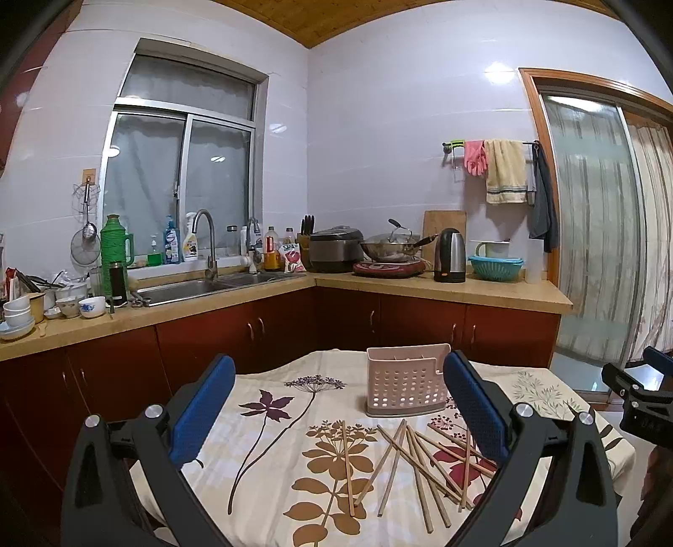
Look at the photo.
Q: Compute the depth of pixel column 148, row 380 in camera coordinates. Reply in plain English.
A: The camera's distance to pixel column 148, row 380 comes out to 63.1 cm.
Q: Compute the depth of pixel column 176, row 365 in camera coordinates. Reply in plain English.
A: The camera's distance to pixel column 176, row 365 comes out to 72.1 cm.
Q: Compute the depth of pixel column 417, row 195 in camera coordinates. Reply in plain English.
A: The camera's distance to pixel column 417, row 195 comes out to 145.3 cm.
